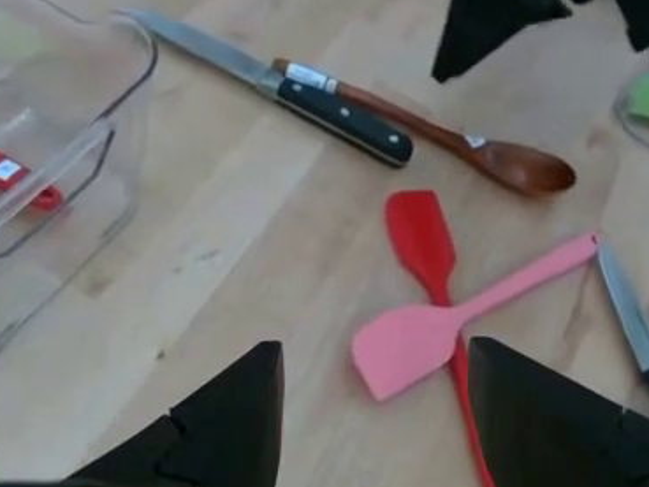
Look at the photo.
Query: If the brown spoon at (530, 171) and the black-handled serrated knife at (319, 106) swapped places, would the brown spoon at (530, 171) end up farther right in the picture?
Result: No
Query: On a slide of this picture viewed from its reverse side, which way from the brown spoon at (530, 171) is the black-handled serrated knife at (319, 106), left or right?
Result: Right
